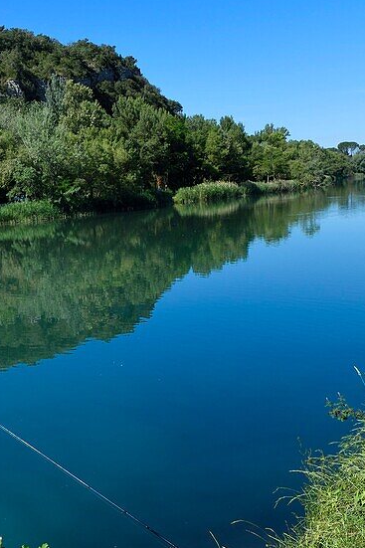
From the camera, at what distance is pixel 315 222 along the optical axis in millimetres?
40581

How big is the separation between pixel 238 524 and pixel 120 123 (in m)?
65.6

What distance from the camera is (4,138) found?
4673 cm

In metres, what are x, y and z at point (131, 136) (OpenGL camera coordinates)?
(-5.08, 13.49, -67.01)

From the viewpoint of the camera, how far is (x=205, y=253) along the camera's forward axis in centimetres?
2886

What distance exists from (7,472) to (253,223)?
35156 mm

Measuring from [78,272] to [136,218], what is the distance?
23.8m

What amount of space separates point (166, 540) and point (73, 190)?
142ft

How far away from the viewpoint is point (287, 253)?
27.4 m

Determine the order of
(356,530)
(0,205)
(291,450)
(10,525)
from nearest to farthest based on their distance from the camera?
(356,530) < (10,525) < (291,450) < (0,205)

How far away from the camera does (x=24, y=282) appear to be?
2223 centimetres

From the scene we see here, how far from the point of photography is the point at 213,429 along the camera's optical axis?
9043mm

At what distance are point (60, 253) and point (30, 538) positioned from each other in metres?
23.5

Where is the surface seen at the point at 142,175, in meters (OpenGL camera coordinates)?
(-3.95, 9.55, -65.82)

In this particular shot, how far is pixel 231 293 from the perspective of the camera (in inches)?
775

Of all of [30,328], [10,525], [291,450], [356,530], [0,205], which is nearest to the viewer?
[356,530]

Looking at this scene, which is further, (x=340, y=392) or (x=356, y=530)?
(x=340, y=392)

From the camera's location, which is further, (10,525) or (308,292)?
(308,292)

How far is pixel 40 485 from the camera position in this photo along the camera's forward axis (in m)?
7.49

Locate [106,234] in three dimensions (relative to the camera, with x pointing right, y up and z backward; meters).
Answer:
(-4.21, 2.13, -36.46)

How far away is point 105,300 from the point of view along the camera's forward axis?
19.3 metres

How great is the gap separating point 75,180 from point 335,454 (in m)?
42.6

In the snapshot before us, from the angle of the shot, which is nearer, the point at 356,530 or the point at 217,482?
the point at 356,530
